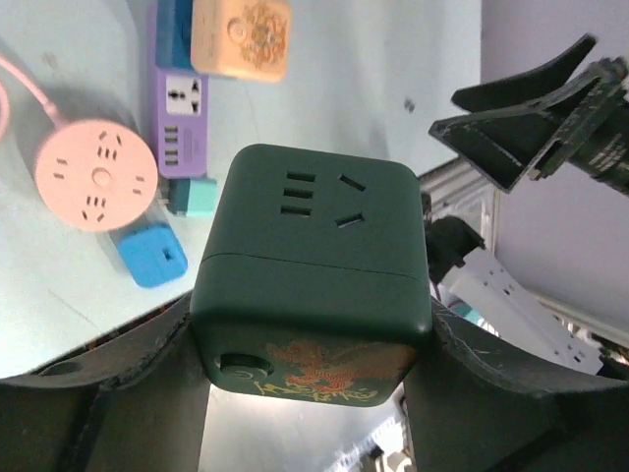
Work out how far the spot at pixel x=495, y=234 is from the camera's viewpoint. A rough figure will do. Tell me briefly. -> The spot at pixel x=495, y=234 sits about 89cm away.
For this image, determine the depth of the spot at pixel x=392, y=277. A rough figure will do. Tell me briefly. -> 10cm or so.
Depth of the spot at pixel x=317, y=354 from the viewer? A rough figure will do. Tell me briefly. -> 10cm from the camera.
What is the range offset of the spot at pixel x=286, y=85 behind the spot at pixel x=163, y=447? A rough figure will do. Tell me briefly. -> Roughly 41cm.
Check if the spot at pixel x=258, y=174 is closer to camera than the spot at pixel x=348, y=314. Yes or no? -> No.
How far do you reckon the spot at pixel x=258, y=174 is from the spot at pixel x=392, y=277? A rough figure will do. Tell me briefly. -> Estimated: 5cm.
